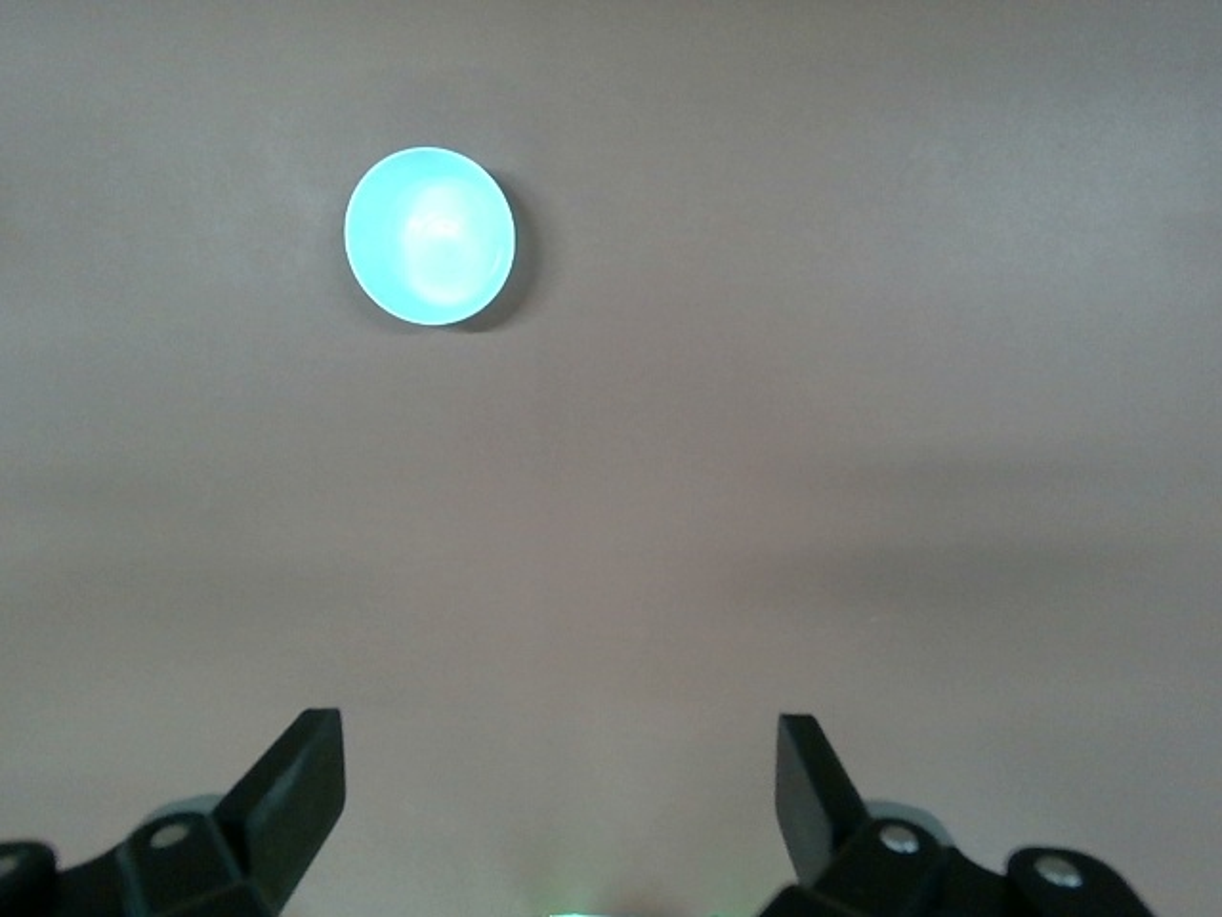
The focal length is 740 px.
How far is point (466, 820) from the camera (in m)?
0.665
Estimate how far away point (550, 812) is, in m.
0.662
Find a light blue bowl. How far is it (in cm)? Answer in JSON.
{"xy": [426, 220], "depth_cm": 54.4}
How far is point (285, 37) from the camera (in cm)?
52.8
